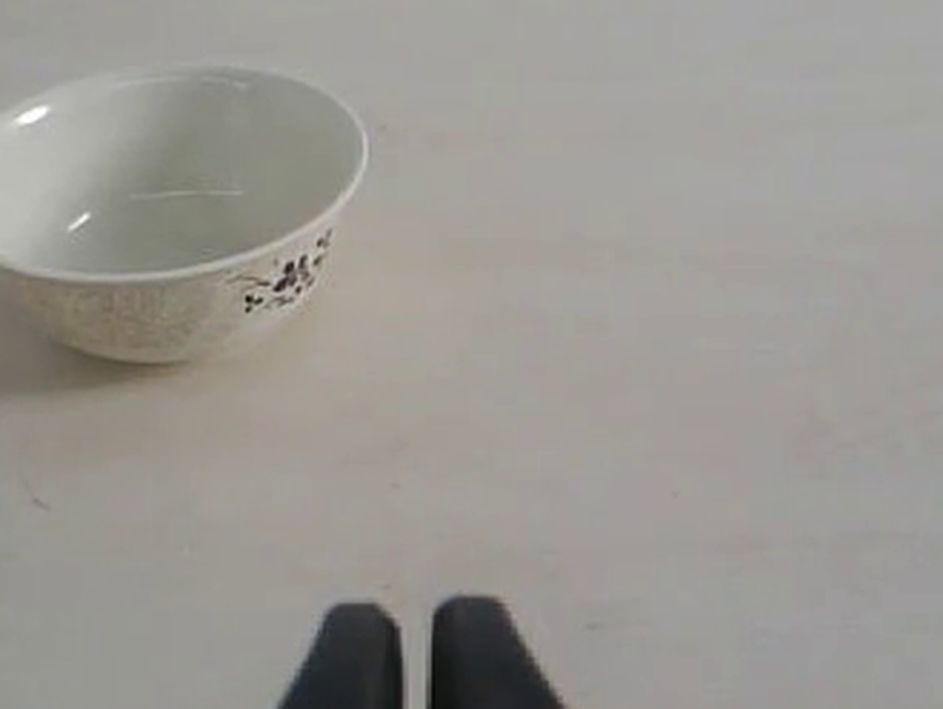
From the fingertips, the distance to the white bowl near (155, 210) comes to 37.0 centimetres.
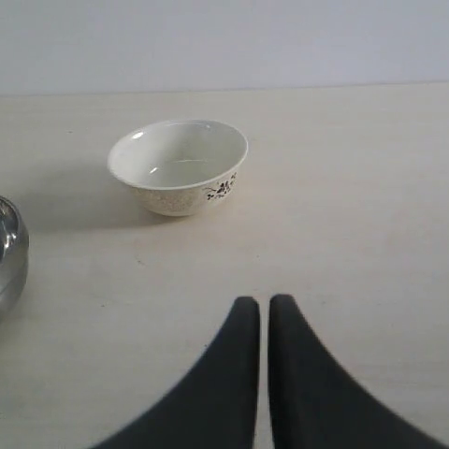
From the fingertips, the distance to the white bowl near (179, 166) comes to 37.1 centimetres.
